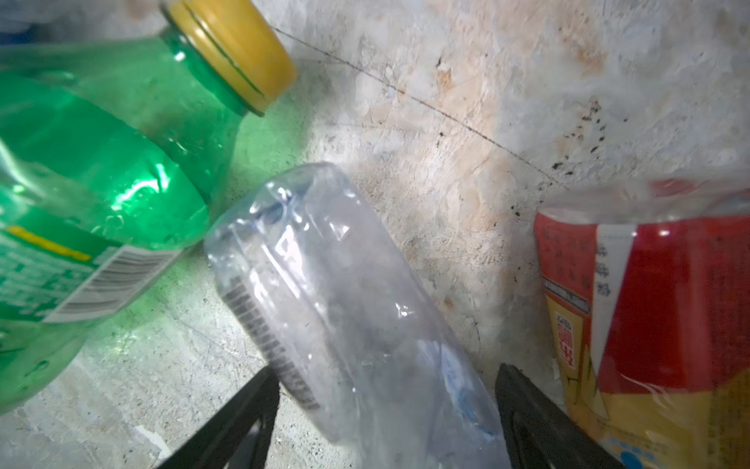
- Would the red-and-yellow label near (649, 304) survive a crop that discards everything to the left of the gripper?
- yes
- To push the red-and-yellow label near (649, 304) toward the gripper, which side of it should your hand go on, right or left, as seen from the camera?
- right
